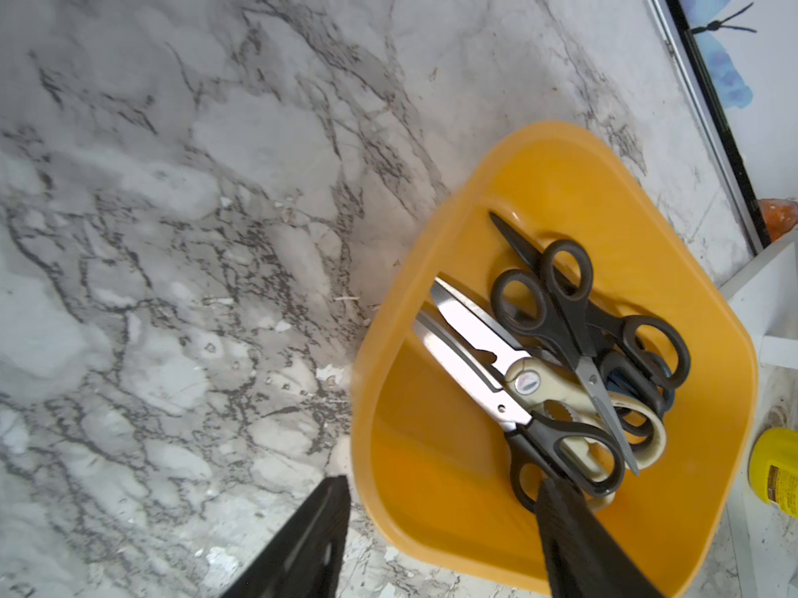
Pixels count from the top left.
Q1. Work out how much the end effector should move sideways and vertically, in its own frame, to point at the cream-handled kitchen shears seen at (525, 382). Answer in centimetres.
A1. Right by 4.3 centimetres / down by 2.3 centimetres

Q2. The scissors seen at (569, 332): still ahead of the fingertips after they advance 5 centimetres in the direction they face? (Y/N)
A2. Y

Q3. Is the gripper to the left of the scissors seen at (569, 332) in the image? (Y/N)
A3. Y

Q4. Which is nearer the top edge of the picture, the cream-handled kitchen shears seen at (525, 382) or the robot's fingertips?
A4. The cream-handled kitchen shears seen at (525, 382)

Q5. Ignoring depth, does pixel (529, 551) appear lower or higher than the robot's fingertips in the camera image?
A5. Lower

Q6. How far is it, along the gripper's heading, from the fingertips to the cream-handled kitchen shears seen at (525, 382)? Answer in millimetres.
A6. 74 millimetres

